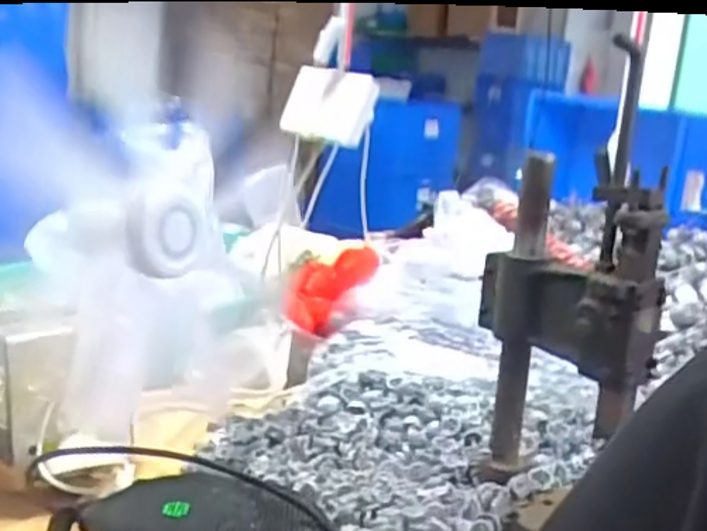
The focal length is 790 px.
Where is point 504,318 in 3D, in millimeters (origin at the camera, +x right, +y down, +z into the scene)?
(135, 47, 703)

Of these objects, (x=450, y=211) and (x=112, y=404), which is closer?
(x=112, y=404)

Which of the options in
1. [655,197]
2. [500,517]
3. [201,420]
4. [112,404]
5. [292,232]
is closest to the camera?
[655,197]

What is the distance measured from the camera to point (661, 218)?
644mm

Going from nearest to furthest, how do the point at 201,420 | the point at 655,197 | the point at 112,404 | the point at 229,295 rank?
the point at 655,197
the point at 112,404
the point at 201,420
the point at 229,295

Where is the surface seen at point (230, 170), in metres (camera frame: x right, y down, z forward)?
(-0.223, -0.173, 1.448)

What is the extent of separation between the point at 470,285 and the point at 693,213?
3.564 ft

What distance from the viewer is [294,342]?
1.05m

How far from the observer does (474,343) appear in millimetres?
1058

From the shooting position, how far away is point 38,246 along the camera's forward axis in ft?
3.94

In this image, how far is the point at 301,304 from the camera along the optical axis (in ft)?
3.48

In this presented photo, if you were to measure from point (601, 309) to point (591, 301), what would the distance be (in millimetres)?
11

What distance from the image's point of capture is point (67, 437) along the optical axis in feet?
2.44

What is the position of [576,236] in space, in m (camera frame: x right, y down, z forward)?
(0.573, -0.074, 2.009)

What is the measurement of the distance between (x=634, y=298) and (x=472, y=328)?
476 millimetres

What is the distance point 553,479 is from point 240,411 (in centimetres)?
38.1

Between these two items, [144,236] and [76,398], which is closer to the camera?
[144,236]

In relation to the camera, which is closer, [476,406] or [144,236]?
[144,236]

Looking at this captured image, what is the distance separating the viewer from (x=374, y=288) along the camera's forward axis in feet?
3.54

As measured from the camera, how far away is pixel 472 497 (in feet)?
2.37

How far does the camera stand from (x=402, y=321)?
40.59 inches

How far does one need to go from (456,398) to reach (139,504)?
1.262ft

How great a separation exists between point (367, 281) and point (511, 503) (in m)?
0.42
